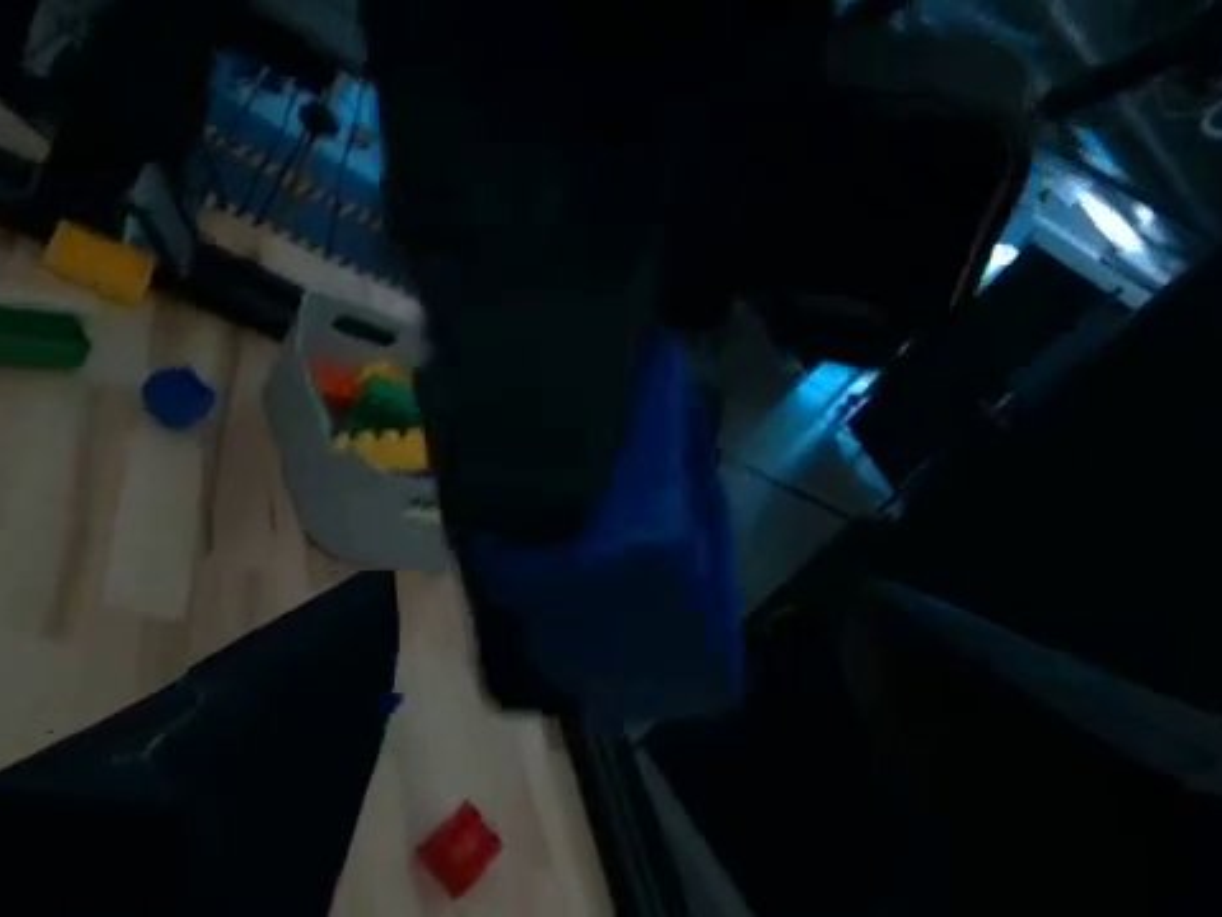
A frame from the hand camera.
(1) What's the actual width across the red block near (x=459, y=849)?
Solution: 0.034m
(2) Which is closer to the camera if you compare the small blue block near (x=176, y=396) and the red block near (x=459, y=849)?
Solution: The red block
